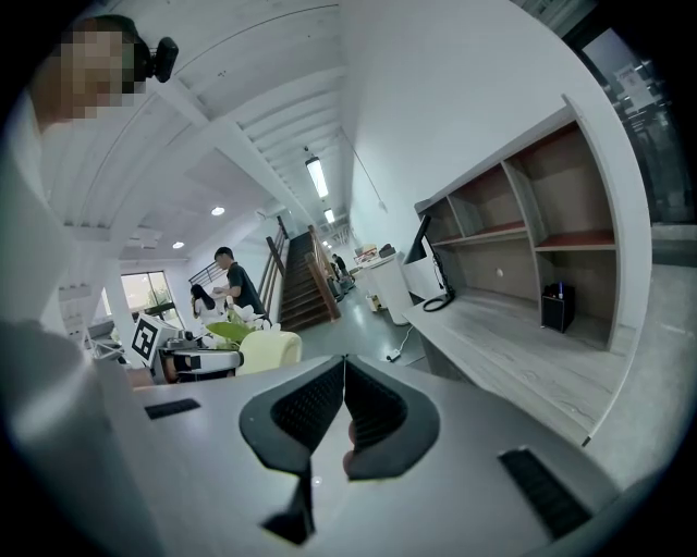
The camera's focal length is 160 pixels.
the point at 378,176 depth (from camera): 5 ft.
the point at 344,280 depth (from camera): 14 ft.
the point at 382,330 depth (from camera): 6 ft.
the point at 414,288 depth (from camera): 7 ft.
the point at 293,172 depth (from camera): 8 ft.
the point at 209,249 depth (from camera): 10 ft.
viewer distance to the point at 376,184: 6 ft.
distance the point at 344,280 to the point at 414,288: 8 ft.
